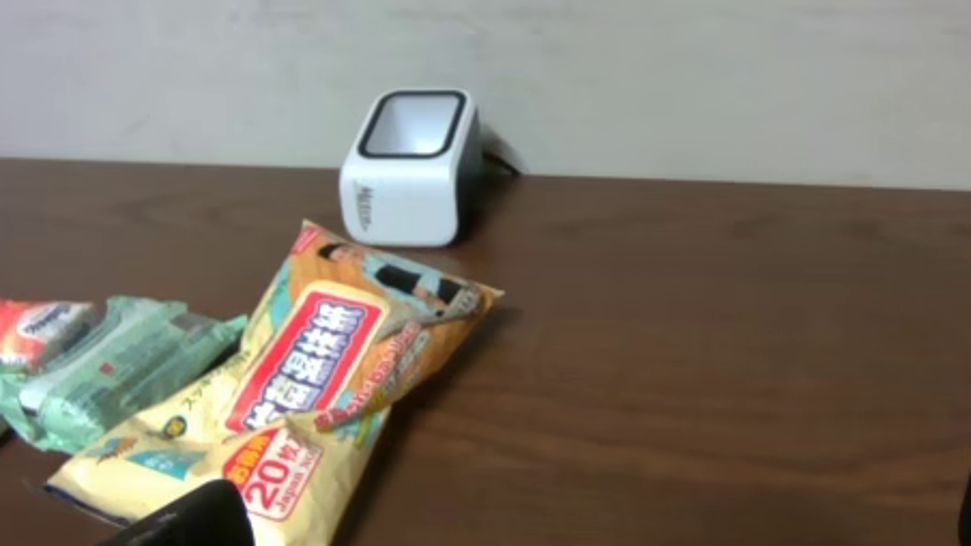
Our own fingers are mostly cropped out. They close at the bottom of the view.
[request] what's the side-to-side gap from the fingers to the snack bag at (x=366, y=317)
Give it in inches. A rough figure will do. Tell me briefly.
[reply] Probably 4 inches to the left.
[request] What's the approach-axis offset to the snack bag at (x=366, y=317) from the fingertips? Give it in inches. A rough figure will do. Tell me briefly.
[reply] Approx. 9 inches.
